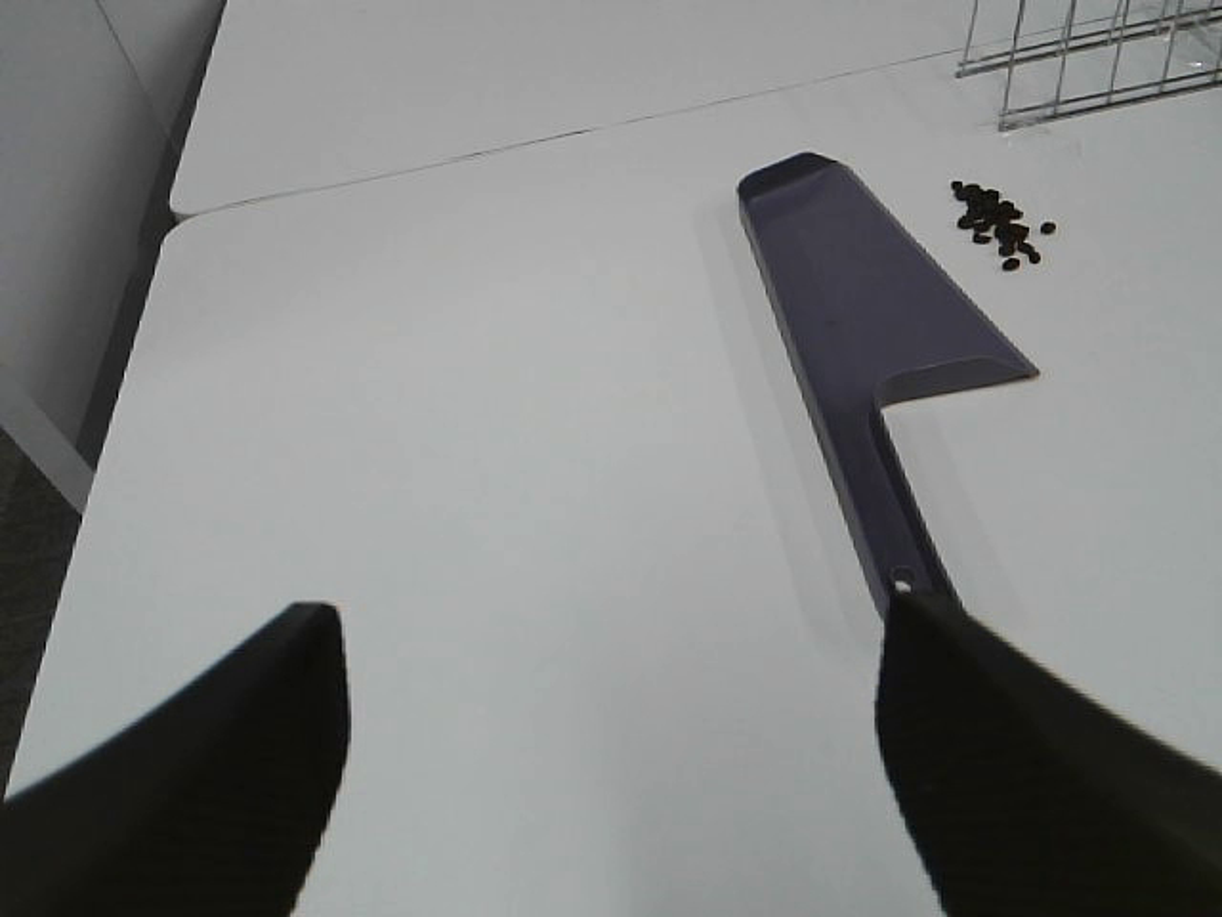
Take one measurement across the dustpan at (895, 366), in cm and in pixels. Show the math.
Real span: about 11.3 cm
Endpoints: (803, 399), (998, 331)
Span in the image = sqrt((998 - 803)^2 + (399 - 331)^2) = 207 px
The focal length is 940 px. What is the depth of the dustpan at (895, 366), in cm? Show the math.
Distance = focal length * real span / span in the image = 940 * 11.3 / 207 = 51.3 cm
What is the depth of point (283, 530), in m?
0.485
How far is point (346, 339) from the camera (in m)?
0.579
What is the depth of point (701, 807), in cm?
36.2
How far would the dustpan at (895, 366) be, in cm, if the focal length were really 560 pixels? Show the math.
Distance = focal length * real span / span in the image = 560 * 11.3 / 207 = 30.6 cm
